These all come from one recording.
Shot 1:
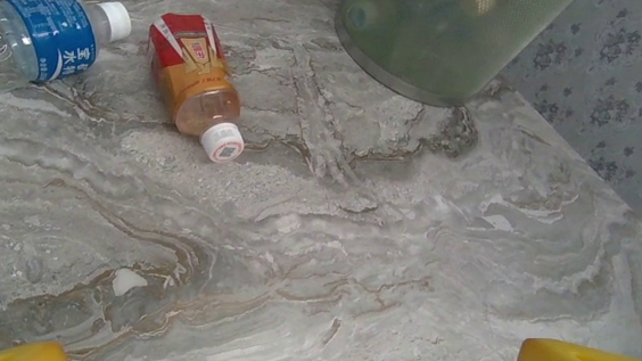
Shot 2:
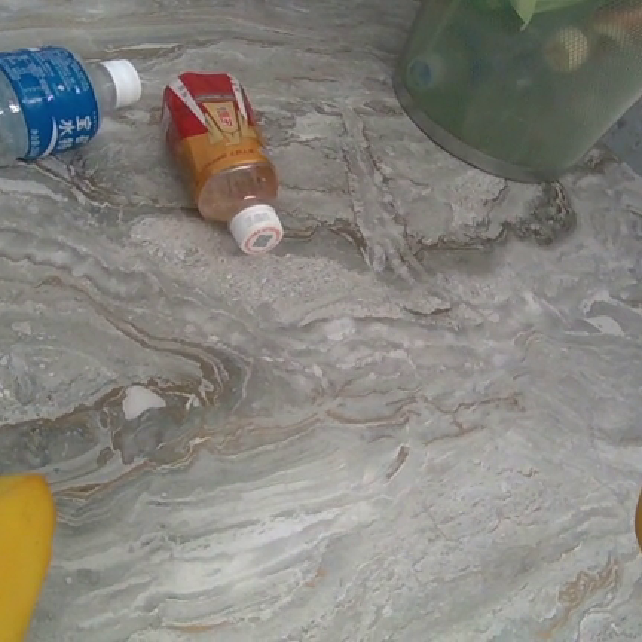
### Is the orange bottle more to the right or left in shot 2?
left

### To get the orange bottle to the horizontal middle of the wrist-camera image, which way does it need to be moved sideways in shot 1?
right

